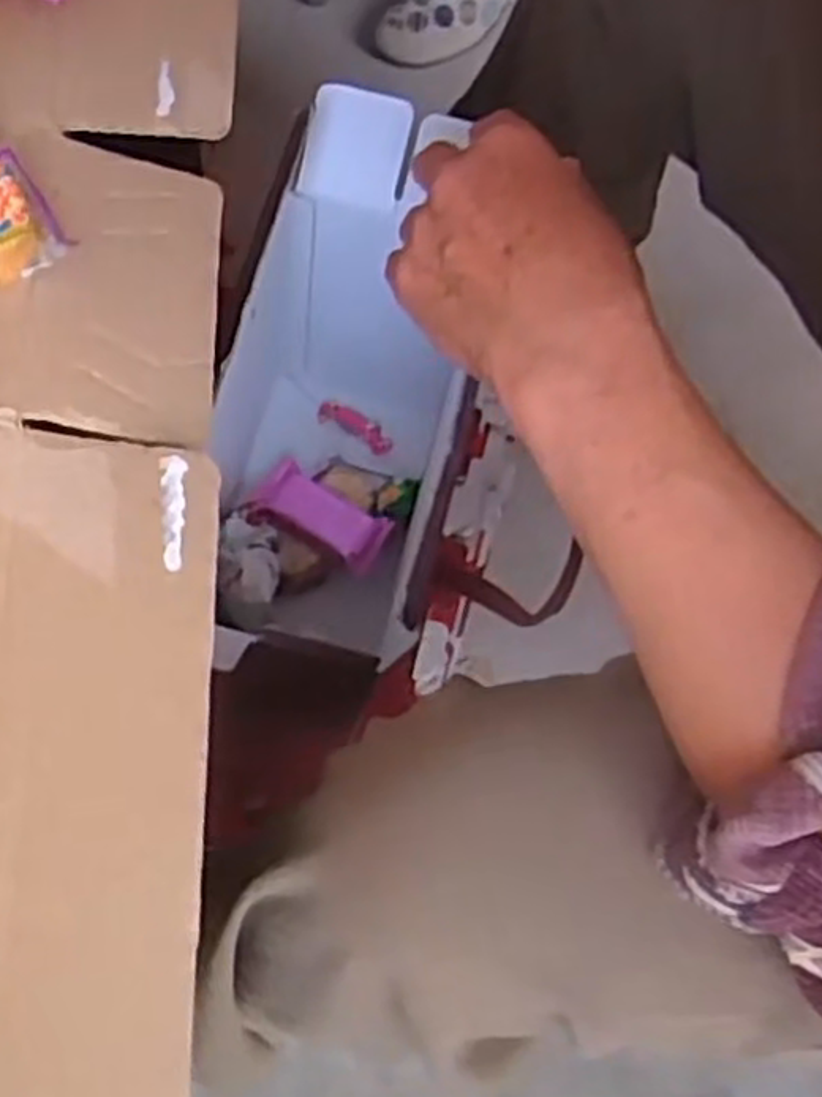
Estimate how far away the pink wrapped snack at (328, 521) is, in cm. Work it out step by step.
Endpoints: (263, 482), (377, 554)
Real span ≈ 8.8 cm
Apparent span = sqrt((377 - 263)^2 + (554 - 482)^2) = 135 px
Focal length ≈ 1090 px
Depth = focal length * real span / apparent span = 1090 * 8.8 / 135 = 71.1 cm
